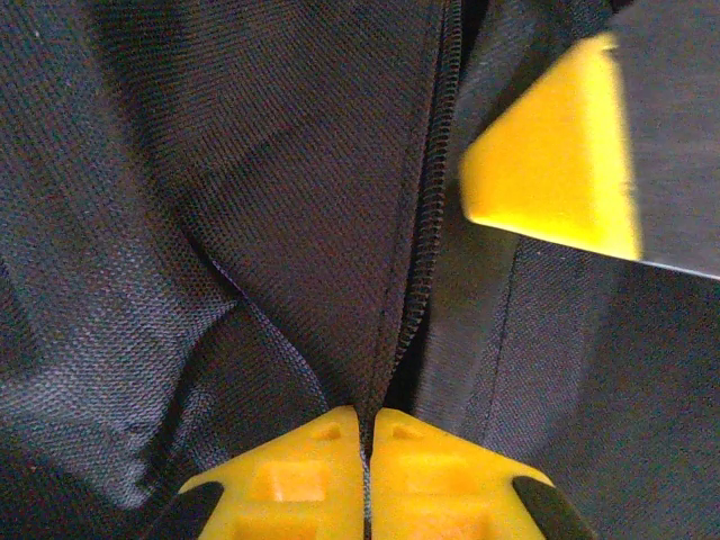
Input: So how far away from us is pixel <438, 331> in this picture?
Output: It's about 11.6 cm away.
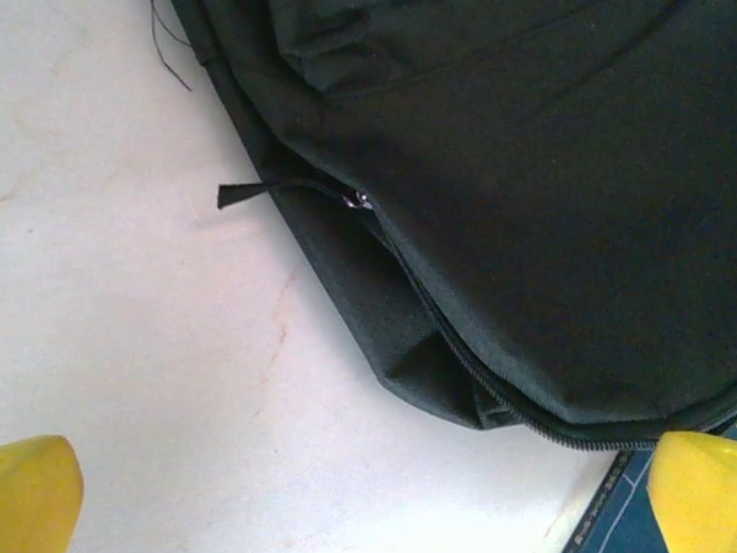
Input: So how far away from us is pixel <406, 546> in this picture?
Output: It's about 23.7 cm away.
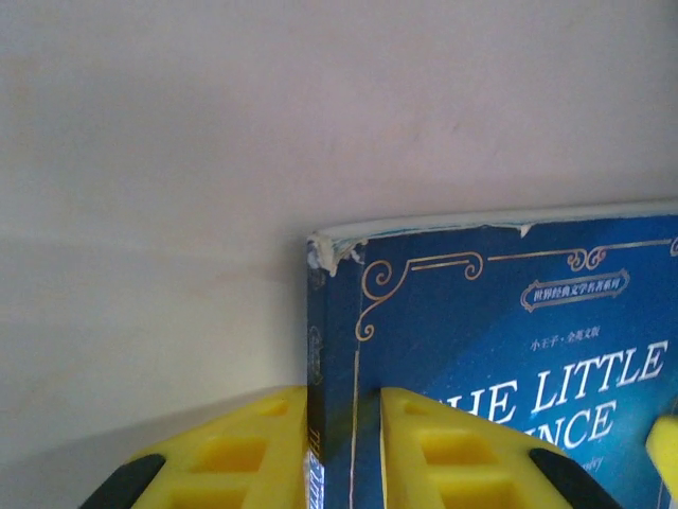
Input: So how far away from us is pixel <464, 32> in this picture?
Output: It's about 9.1 cm away.
